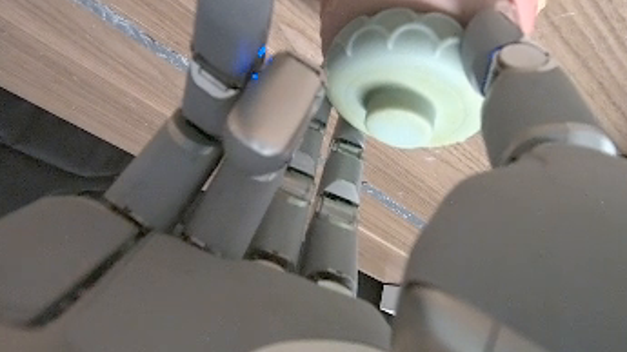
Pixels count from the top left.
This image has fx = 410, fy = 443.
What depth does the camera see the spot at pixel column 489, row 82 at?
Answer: It's 9.9 centimetres away.
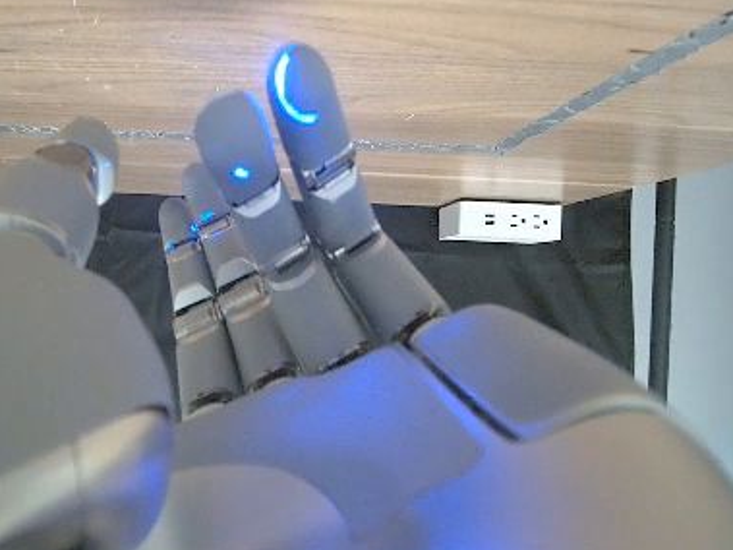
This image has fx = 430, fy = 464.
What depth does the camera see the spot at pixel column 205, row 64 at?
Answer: It's 23.8 centimetres away.
